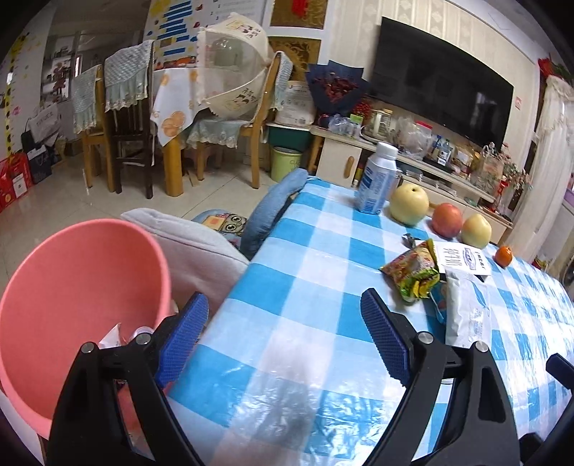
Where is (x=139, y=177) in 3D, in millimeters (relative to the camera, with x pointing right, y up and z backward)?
(-1120, 440, -1400)

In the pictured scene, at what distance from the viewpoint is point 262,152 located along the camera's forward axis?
160.7 cm

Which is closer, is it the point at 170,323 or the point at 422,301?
the point at 170,323

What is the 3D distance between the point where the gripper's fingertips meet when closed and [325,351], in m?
0.087

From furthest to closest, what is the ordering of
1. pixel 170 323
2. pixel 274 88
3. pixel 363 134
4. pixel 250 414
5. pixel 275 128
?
pixel 275 128 → pixel 363 134 → pixel 274 88 → pixel 250 414 → pixel 170 323

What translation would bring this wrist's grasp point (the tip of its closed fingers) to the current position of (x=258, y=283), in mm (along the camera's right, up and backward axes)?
(-26, -16, -96)

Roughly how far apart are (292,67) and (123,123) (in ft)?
4.062

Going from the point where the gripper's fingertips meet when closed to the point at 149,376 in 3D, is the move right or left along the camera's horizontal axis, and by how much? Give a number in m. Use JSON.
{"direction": "left", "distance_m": 0.042}

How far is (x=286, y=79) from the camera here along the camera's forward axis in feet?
3.975

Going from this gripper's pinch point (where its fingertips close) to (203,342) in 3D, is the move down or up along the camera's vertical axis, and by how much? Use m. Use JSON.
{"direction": "down", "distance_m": 0.056}

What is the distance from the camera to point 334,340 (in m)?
0.181

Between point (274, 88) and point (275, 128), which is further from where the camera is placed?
point (275, 128)

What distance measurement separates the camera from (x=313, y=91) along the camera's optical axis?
1.177 meters

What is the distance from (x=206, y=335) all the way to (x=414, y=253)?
0.239 m

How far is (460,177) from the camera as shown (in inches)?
45.91

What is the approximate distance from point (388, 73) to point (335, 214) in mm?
1465

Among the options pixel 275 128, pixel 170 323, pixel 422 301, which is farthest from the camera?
pixel 275 128

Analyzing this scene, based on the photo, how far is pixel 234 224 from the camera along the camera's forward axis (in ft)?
2.064

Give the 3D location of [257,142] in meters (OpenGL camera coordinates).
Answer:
(-0.164, 0.567, -1.275)

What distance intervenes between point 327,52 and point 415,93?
0.695 meters

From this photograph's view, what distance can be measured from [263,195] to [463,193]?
4.773 ft

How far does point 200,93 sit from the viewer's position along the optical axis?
0.892 m

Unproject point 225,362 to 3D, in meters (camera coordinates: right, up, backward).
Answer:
(-0.046, -0.102, -0.150)

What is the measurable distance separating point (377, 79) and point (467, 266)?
4.986 ft

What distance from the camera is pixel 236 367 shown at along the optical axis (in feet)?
0.486

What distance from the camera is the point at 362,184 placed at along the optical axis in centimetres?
39.4
